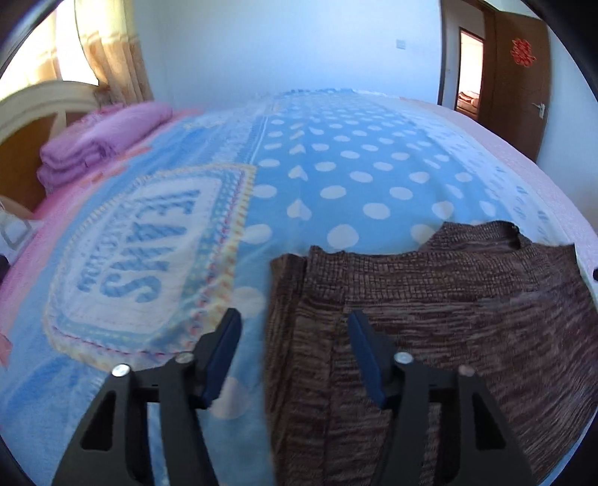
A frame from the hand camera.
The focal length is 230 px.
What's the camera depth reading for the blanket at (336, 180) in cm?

It's roughly 27.4 cm from the lens.

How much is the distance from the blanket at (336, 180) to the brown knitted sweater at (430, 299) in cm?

Roughly 18.8 cm in a straight line.

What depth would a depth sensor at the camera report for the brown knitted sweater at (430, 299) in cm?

I'd estimate 14.3 cm.

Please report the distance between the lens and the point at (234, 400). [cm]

I'd estimate 11.5 cm.

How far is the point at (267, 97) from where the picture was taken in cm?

Looks like 81.1 cm.

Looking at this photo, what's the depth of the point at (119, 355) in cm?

Estimated at 12.9 cm.

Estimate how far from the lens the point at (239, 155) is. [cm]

Its depth is about 34.0 cm.

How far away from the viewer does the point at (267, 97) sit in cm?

Looks like 78.3 cm.

